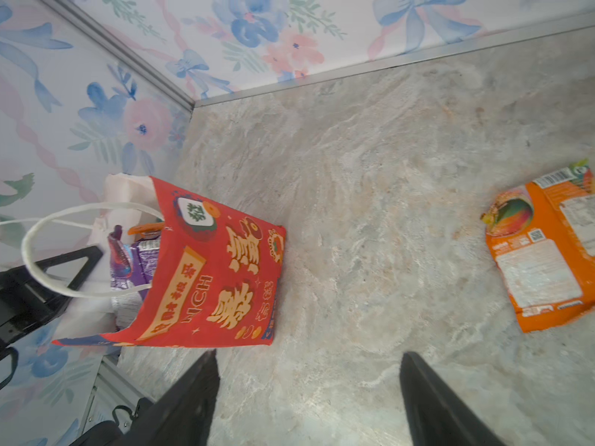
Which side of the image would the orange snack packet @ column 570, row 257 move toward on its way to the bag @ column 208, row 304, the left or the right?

Left.

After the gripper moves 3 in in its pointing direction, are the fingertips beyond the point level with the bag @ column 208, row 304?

No.

